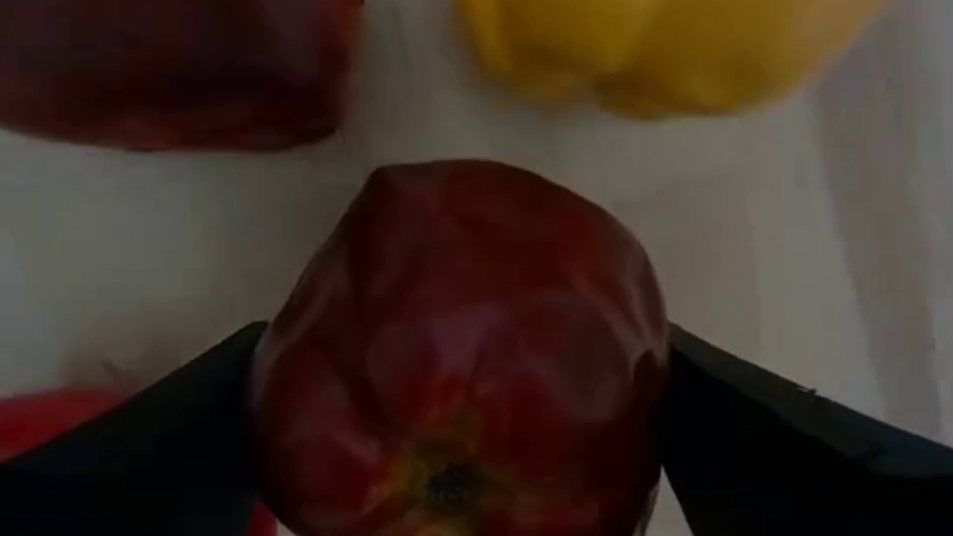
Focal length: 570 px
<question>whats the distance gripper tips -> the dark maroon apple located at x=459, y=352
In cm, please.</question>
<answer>3.8 centimeters</answer>
